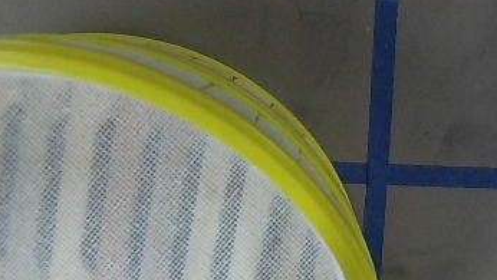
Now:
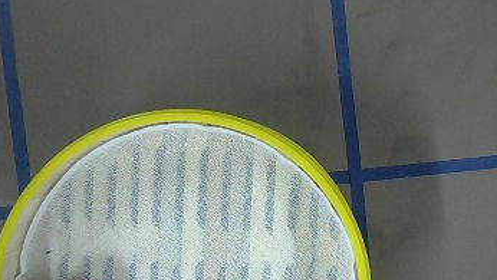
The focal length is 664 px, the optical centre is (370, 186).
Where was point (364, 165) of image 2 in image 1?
[393, 159]
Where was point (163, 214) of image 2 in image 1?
[11, 240]
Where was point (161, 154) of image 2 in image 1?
[14, 123]
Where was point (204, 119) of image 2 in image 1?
[99, 80]
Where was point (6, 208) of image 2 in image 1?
out of view
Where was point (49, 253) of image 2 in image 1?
out of view
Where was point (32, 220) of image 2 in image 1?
out of view
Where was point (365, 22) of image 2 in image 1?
out of view
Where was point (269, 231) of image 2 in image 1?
out of view
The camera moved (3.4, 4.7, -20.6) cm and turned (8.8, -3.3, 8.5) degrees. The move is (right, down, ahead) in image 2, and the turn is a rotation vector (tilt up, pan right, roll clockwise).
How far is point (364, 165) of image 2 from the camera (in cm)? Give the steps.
Match in image 1: (393, 159)
Lens distortion: small
Without the rotation = (393, 159) rotated by (-8.8, 3.3, -8.5) degrees = (435, 255)
Parallax in y = 255 − 165 = 90 px
Pixels from centre = 255 − 186 = 69 px
Depth = (focal length × move down − pixels from centre × move ahead) ÷ parallax = (664 × 4.7 − 69 × (-20.6)) ÷ 90 = (3120.8 − (-1421.4)) ÷ 90 = 4542.2 ÷ 90 = 50.5 cm
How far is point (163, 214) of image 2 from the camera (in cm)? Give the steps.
Match in image 1: (11, 240)
Lens distortion: small
Without the rotation = (11, 240) rotated by (-8.8, 3.3, -8.5) degrees = (68, 392)
Parallax in y = 392 − 214 = 178 px
Pixels from centre = 392 − 186 = 206 px
Depth = (focal length × move down − pixels from centre × move ahead) ÷ parallax = (664 × 4.7 − 206 × (-20.6)) ÷ 178 = (3120.8 − (-4243.6)) ÷ 178 = 7364.4 ÷ 178 = 41.4 cm
